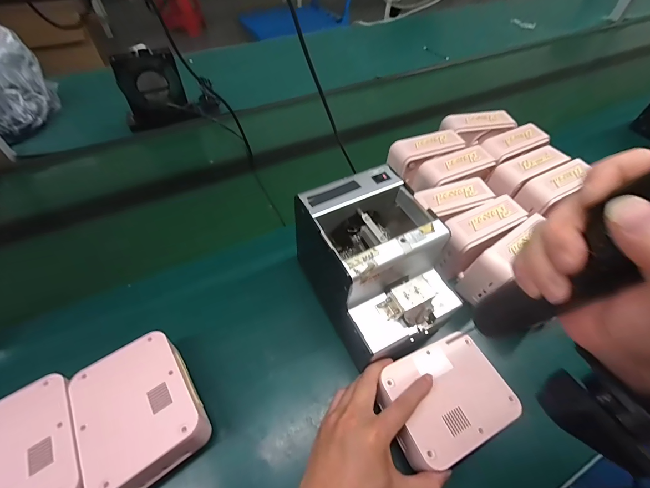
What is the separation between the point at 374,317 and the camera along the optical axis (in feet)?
1.11

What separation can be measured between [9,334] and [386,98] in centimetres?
93.1

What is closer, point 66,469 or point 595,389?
point 595,389

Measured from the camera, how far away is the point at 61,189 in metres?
0.65

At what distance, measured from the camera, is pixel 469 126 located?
0.55 meters

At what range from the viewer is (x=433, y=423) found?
0.30 meters

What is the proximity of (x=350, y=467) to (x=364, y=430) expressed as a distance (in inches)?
1.13

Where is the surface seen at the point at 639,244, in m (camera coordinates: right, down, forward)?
(0.137, 0.000, 0.135)

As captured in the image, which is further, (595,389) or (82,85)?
(82,85)

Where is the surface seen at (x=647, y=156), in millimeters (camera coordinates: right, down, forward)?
(172, -47, 166)

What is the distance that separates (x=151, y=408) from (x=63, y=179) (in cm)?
61.0

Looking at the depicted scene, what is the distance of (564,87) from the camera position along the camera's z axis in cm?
125.0

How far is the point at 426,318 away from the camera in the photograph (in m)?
0.34

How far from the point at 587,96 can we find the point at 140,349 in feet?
5.38

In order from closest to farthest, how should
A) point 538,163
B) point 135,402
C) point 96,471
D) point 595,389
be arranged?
point 595,389, point 96,471, point 135,402, point 538,163

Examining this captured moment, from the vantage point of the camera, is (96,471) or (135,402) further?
(135,402)

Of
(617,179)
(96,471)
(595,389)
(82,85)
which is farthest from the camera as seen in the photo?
(82,85)

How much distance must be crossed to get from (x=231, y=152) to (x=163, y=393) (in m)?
0.63

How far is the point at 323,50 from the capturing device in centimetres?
90.2

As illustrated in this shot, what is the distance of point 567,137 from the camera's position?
1342 mm

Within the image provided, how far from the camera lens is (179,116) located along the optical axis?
2.367 ft

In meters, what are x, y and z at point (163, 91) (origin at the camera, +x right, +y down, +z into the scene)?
(-0.354, -0.336, 0.682)

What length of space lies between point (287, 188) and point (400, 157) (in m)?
0.32
